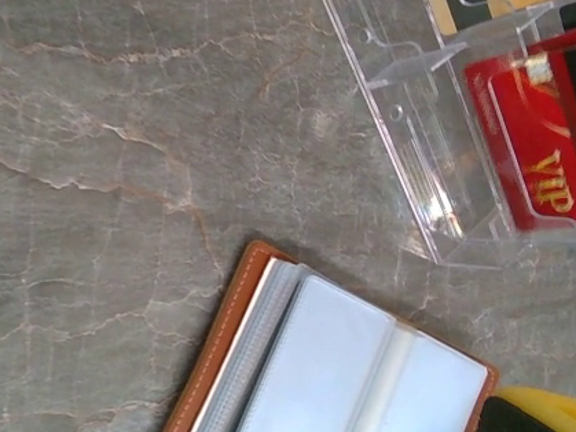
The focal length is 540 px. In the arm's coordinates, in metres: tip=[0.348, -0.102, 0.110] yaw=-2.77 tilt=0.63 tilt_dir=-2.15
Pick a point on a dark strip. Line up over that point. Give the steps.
Dark strip: at (472, 10)
Spot straight below the gripper: (65, 290)
Error right in the image ≈ 0.150 m
Error up in the image ≈ 0.097 m
Image right, in the arm's axes = (cos(yaw), sin(yaw)) = (cos(-2.77), sin(-2.77)) = (-0.932, -0.363)
Image up, in the arm's axes = (-sin(yaw), cos(yaw)) = (0.363, -0.932)
Move = error right * image right + error up * image up = 0.150 * (-0.932, -0.363) + 0.097 * (0.363, -0.932) = (-0.105, -0.145) m
Target = tip + move = (0.348, -0.102) + (-0.105, -0.145) = (0.243, -0.247) m
Distance to move = sqrt((-0.105)^2 + (-0.145)^2) = 0.179 m
Lined up before the move (within 0.02 m)? 0.179 >= 0.02, so no
